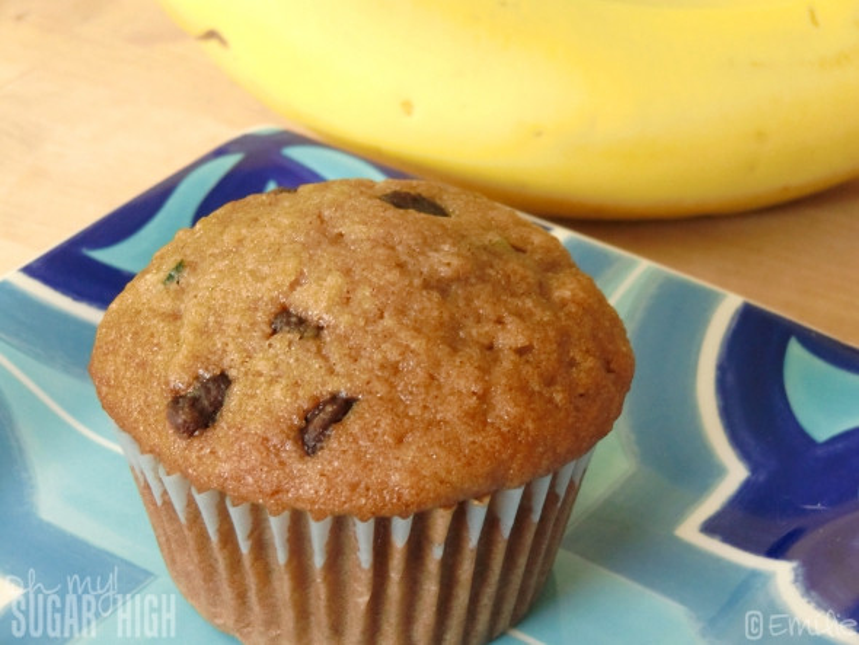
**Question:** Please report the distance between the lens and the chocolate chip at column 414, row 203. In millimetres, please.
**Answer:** Approx. 213 mm

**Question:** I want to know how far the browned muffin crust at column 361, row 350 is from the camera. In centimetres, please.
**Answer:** Approx. 18.9 cm

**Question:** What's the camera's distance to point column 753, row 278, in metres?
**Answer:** Approx. 0.278 m

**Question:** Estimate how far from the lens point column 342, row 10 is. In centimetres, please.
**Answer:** Approx. 25.5 cm

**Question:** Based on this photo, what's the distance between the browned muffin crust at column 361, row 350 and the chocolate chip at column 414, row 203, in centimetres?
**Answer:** Approx. 3.2 cm

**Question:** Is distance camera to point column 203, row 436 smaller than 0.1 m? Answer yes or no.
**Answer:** No

